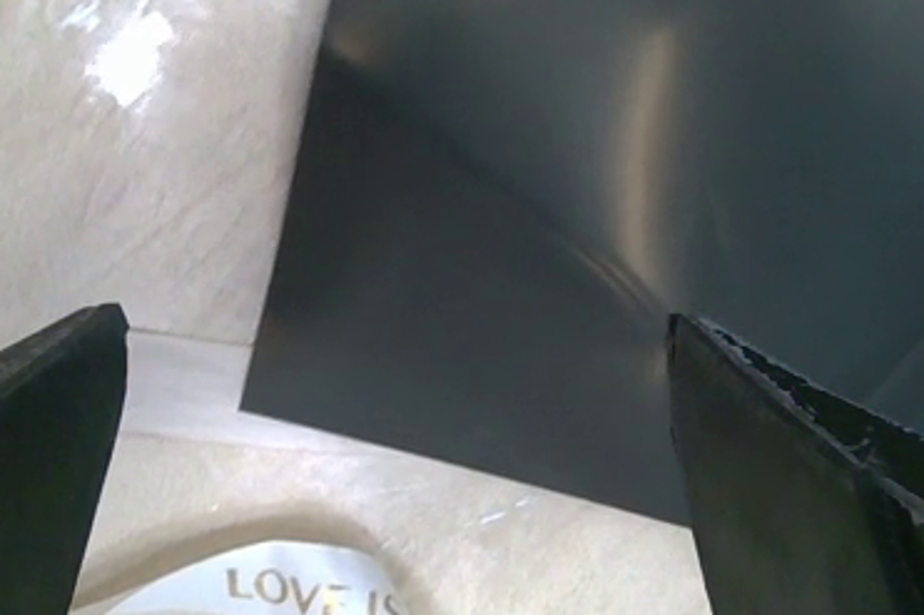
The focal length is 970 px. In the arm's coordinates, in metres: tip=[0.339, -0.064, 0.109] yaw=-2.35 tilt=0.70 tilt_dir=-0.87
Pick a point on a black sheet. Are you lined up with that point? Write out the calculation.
Black sheet: pixel (783, 1)
Spot straight below the gripper: (378, 214)
Offset right in the picture ≈ 0.101 m
Offset up in the picture ≈ 0.054 m
Picture right, in the arm's axes = (cos(yaw), sin(yaw)) = (cos(-2.35), sin(-2.35)) = (-0.703, -0.711)
Picture up, in the arm's axes = (-sin(yaw), cos(yaw)) = (0.711, -0.703)
Move = offset right * picture right + offset up * picture up = 0.101 * (-0.703, -0.711) + 0.054 * (0.711, -0.703) = (-0.033, -0.110) m
New position = tip + move = (0.339, -0.064) + (-0.033, -0.110) = (0.306, -0.174) m
Distance to move = sqrt((-0.033)^2 + (-0.110)^2) = 0.115 m
Lined up (within 0.02 m)? 0.115 >= 0.02, so no
